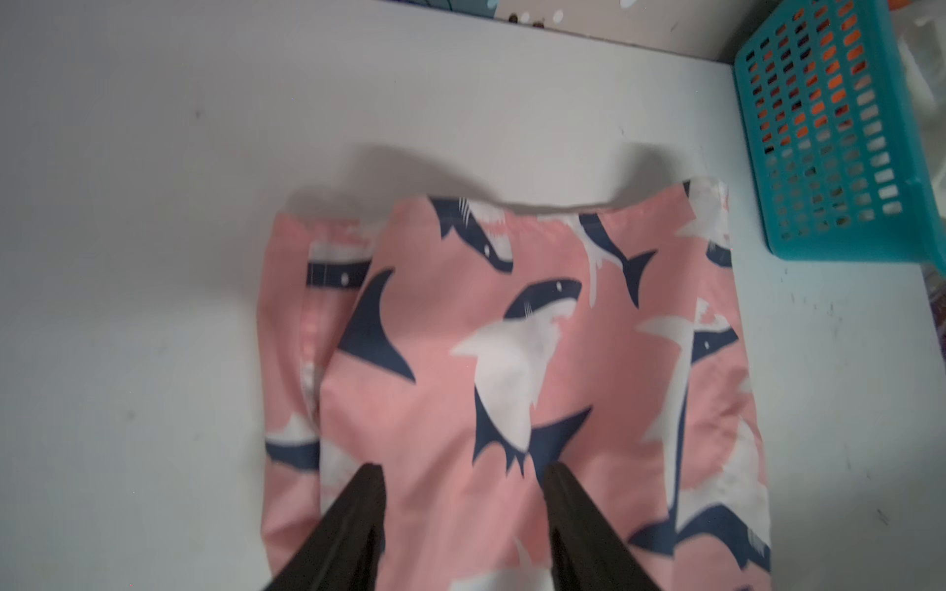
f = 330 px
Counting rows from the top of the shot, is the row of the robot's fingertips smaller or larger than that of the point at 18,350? larger
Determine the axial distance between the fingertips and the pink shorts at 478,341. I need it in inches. 3.2
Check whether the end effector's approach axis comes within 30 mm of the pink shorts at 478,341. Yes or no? yes
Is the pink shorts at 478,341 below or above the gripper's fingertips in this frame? above
